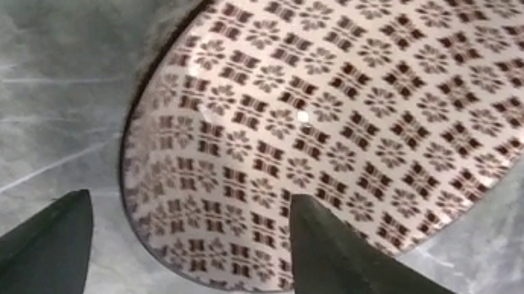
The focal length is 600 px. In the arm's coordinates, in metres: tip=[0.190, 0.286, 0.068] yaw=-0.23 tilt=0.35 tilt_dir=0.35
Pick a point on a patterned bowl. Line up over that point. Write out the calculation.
Patterned bowl: at (360, 58)
Spot straight below the gripper: (178, 181)
Error right in the picture ≈ 0.059 m
Error up in the picture ≈ 0.017 m
Picture right, in the arm's axes = (cos(yaw), sin(yaw)) = (cos(-0.23), sin(-0.23)) = (0.974, -0.228)
Picture up, in the arm's axes = (-sin(yaw), cos(yaw)) = (0.228, 0.974)
Move = error right * picture right + error up * picture up = 0.059 * (0.974, -0.228) + 0.017 * (0.228, 0.974) = (0.061, 0.003) m
Target = tip + move = (0.190, 0.286) + (0.061, 0.003) = (0.251, 0.289) m
Length of the move = sqrt(0.061^2 + 0.003^2) = 0.061 m
Lined up before moving (within 0.02 m)? 0.061 >= 0.02, so no
